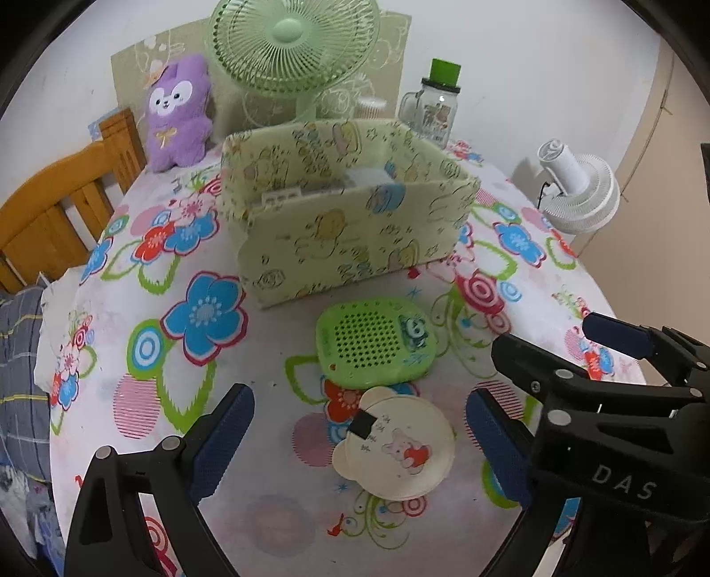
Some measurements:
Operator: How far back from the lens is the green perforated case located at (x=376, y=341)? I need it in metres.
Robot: Roughly 0.206 meters
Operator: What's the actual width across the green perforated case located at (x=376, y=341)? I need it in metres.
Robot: Roughly 0.092 meters
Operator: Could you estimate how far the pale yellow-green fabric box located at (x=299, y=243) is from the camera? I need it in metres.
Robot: Roughly 0.171 meters
